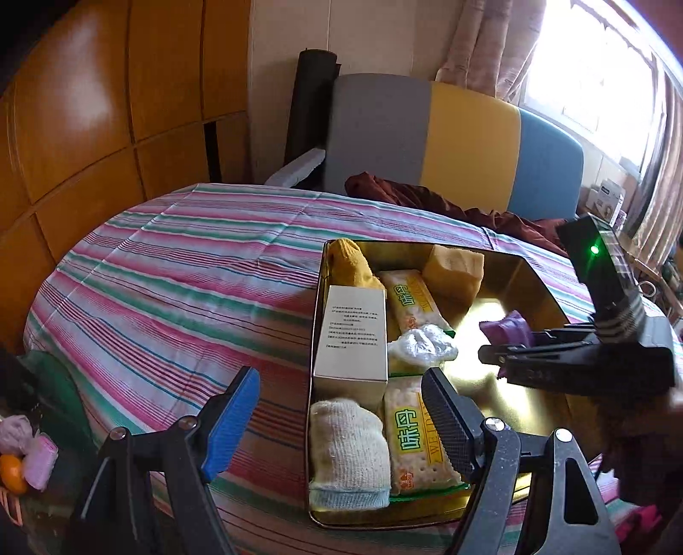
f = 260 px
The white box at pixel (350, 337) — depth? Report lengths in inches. Maybe 7.5 inches.
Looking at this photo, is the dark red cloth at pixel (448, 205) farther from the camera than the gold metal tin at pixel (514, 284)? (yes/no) yes
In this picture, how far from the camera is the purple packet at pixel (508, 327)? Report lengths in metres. The depth is 0.188 metres.
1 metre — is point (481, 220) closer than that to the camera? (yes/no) yes
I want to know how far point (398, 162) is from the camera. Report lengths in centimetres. Roughly 87.3 centimetres from the viewpoint.
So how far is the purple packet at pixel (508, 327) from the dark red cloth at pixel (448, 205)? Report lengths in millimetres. My estimate is 444 millimetres.
